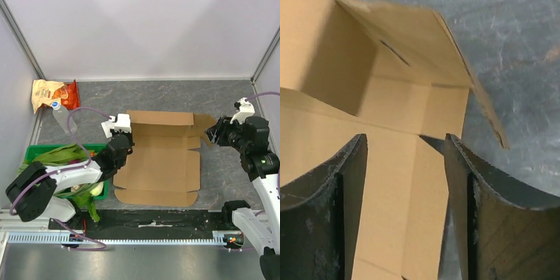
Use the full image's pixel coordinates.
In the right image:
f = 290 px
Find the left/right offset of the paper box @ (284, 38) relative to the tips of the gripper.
7.9 centimetres left

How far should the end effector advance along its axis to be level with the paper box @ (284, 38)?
about 7.7 centimetres

